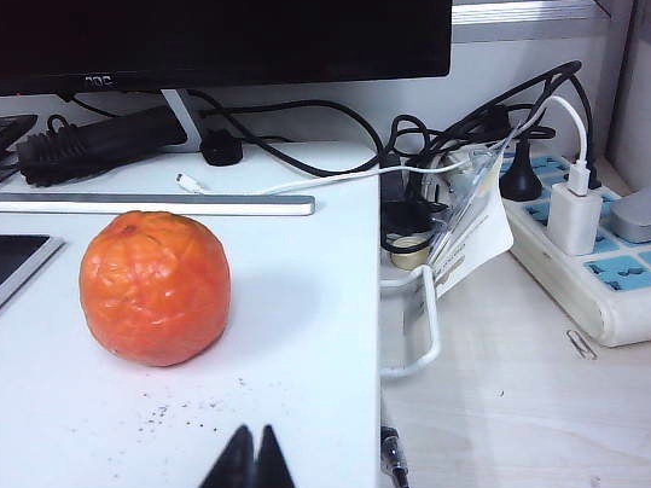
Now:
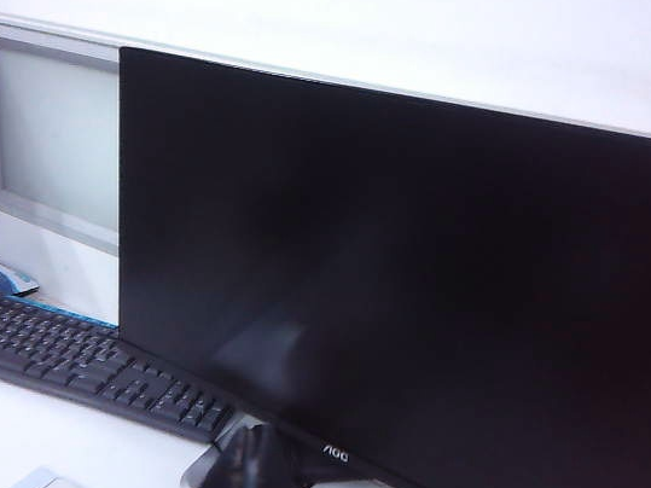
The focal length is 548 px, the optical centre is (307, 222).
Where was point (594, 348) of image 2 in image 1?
out of view
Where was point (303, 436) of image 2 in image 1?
[60, 87]
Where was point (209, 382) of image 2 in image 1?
out of view
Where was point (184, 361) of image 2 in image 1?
out of view
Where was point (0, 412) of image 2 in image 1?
out of view
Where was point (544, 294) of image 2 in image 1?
out of view
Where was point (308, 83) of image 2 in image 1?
out of view
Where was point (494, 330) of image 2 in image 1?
out of view
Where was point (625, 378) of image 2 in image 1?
out of view
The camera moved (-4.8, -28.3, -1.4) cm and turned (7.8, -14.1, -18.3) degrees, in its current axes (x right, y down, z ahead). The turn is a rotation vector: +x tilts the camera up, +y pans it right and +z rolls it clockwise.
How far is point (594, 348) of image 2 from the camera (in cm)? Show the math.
Match in image 1: out of view, so can't triangulate
Depth by eye ~ 36.4 cm
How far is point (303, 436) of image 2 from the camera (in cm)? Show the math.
Match in image 1: (60, 87)
Lens distortion: small
Corrected for the turn = (60, 87) rotated by (-7.8, 14.1, 18.3) degrees = (249, 126)
Parallax in y = 126 - 436 = -310 px
Pixels from centre = 126 - 222 = -96 px
Depth = (focal length * move down - pixels from centre * move ahead) / parallax = (548 * (-28.3) - (-96) * (-1.4)) / (-310) = (-15508.4 - 134.4) / (-310) = -15642.8 / (-310) = 50.5 cm
